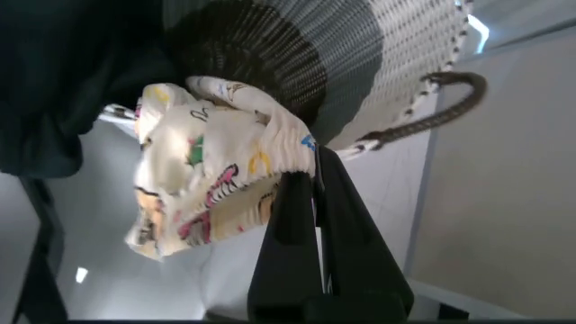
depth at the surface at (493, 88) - 0.91m
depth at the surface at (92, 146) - 0.57m
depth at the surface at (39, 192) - 0.35m
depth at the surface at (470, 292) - 0.74m
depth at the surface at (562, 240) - 0.64m
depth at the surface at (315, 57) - 0.64m
